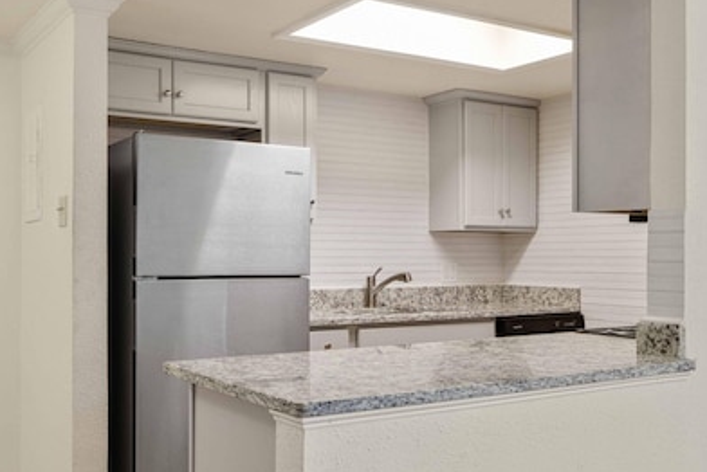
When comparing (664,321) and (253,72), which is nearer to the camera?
(664,321)

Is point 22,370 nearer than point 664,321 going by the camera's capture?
No

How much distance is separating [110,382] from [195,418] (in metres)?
1.45

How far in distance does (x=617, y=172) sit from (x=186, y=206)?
1686 millimetres

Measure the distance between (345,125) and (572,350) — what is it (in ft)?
8.74

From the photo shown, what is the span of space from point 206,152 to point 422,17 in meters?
1.35

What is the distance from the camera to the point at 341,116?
4.81 meters

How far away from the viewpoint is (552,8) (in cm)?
323

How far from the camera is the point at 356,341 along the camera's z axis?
4.05 meters

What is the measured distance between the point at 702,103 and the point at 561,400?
103 cm

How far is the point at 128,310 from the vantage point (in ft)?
10.8

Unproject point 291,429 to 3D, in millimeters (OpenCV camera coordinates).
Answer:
(-127, 398, 1662)

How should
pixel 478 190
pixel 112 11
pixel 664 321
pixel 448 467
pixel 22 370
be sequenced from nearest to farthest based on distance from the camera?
pixel 448 467 < pixel 664 321 < pixel 112 11 < pixel 22 370 < pixel 478 190

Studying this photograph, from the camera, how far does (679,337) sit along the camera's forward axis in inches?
94.4

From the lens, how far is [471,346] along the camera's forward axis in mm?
2530

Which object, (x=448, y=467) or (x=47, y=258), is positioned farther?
(x=47, y=258)

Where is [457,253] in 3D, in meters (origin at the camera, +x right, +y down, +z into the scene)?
(0.67, 0.11, 5.28)

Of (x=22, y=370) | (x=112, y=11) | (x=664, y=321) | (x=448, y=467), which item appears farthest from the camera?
(x=22, y=370)

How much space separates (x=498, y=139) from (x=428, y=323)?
1.40 metres

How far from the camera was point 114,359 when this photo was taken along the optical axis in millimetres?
3461

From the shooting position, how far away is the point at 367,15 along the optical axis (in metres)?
3.84

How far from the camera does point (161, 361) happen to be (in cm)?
329

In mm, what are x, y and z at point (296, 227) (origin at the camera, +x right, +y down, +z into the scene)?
(-248, -34, 3571)
